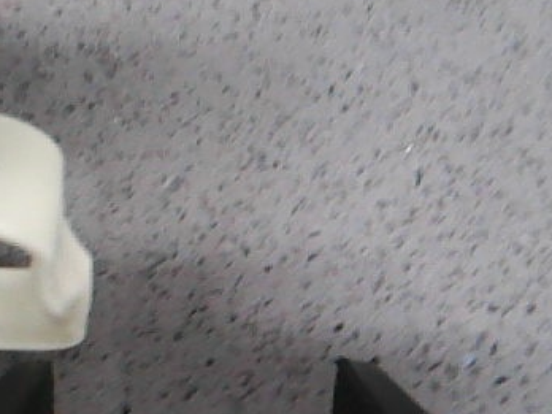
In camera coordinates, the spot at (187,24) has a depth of 219 mm.
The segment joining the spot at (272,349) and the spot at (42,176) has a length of 89 mm.
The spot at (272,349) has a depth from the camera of 185 mm.
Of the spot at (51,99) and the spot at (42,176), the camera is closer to the spot at (42,176).
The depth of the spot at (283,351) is 185 mm.
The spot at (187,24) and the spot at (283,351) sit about 95 mm from each other.
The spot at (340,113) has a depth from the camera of 213 mm.
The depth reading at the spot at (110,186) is 196 mm.
